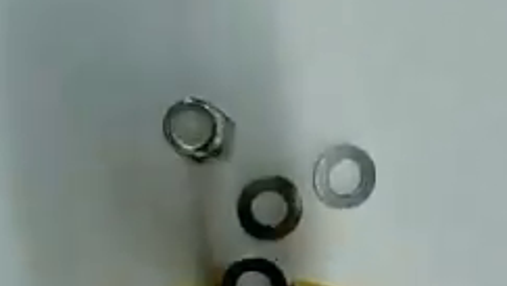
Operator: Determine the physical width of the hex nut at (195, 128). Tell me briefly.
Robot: My estimate is 2.2 cm.
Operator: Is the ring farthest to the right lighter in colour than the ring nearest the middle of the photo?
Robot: Yes, the ring on the right is lighter.
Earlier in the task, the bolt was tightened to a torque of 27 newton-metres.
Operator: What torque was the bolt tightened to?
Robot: 27 newton-metres
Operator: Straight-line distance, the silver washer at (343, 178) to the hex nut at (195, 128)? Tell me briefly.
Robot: It's about 4.9 cm.
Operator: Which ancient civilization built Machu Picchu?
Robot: The Inca
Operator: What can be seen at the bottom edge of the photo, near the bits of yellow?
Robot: A dark, ring-shaped object is partly in view there.
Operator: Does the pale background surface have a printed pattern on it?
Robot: No, it looks plain, with only soft, blurry shading.
